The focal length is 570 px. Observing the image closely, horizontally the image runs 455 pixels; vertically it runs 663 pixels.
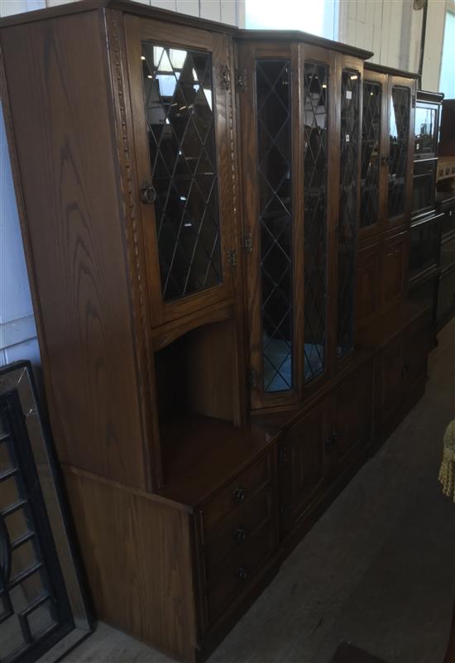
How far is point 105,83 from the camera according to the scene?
1.25 meters

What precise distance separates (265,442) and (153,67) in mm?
1160

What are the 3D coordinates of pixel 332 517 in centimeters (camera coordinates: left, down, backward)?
(-44, 78, -237)

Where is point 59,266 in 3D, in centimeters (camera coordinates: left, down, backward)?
(44, -17, -150)

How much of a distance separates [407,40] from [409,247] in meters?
1.61

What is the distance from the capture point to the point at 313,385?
7.20ft

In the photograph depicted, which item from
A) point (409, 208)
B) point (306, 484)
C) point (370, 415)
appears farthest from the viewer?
point (409, 208)

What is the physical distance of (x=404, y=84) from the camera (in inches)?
115

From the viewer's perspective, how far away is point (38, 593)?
177cm

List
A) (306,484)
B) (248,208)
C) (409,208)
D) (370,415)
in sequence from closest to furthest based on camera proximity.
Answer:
1. (248,208)
2. (306,484)
3. (370,415)
4. (409,208)

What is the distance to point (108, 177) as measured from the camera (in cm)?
132

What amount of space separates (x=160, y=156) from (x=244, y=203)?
47 centimetres

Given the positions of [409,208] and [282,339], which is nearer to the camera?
[282,339]

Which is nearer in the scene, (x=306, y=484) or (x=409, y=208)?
(x=306, y=484)

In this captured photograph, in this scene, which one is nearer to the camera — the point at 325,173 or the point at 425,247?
the point at 325,173

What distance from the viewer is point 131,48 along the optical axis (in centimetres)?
127

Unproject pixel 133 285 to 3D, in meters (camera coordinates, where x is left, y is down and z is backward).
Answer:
(0.23, -0.11, -1.38)

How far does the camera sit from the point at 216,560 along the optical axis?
1709 millimetres

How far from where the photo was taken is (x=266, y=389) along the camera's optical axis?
2.06 m

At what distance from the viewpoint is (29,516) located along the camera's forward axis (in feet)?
5.51

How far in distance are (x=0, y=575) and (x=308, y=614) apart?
0.99m

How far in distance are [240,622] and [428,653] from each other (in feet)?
1.92

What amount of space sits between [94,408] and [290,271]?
0.84m
